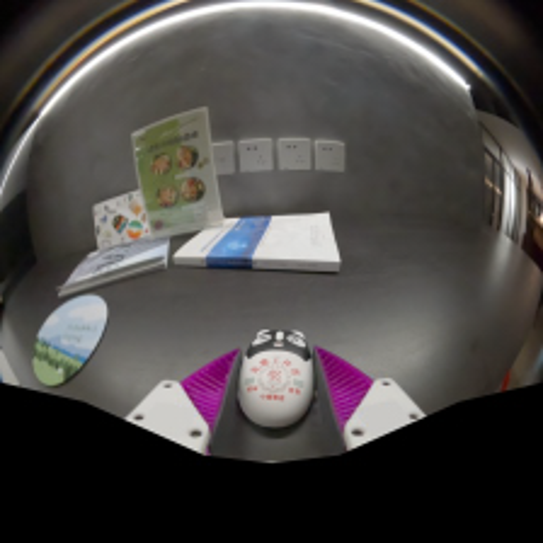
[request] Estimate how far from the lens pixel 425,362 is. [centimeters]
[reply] 16.2
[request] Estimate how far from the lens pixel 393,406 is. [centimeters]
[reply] 6.8
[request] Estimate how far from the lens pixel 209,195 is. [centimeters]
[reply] 47.3
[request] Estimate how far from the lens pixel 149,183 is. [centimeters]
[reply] 43.8
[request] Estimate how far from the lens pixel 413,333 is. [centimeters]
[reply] 20.1
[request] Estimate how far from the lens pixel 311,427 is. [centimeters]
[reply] 12.9
